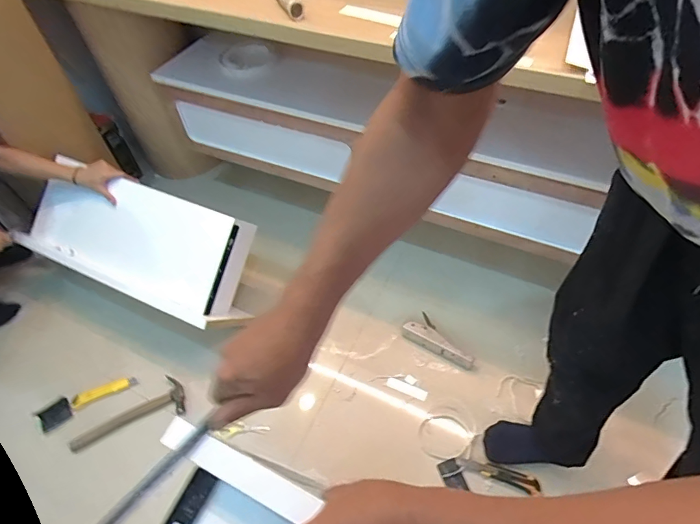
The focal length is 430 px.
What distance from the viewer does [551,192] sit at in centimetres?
97.1

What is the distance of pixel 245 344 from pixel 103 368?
3.225ft

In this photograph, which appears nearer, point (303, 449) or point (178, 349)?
point (303, 449)

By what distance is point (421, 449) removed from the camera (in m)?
1.03

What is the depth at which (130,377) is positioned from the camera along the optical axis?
3.806 feet

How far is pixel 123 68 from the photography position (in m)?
1.32

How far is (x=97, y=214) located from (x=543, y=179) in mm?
1124

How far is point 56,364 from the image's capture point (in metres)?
1.15

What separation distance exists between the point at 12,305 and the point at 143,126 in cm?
72.5

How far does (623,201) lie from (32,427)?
52.73 inches

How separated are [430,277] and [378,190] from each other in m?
0.94

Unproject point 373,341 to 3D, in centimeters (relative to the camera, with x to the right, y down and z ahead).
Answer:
(6.4, 22.1, 119.5)

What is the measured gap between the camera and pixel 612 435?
959 mm

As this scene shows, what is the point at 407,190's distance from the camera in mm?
347

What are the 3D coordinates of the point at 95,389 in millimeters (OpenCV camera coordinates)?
(-671, 336, 1131)

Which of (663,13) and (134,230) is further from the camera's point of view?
(134,230)

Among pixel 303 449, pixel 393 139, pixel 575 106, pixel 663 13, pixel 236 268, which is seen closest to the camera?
pixel 663 13

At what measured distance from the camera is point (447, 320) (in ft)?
4.00

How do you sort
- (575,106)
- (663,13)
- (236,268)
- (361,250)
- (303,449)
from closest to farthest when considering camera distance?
(663,13), (361,250), (575,106), (303,449), (236,268)

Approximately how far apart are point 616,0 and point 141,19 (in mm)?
1269

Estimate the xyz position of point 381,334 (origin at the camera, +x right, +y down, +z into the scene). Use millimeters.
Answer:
(88, 203, 1205)

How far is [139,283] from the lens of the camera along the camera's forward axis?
116.9 centimetres

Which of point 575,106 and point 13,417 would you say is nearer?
point 575,106
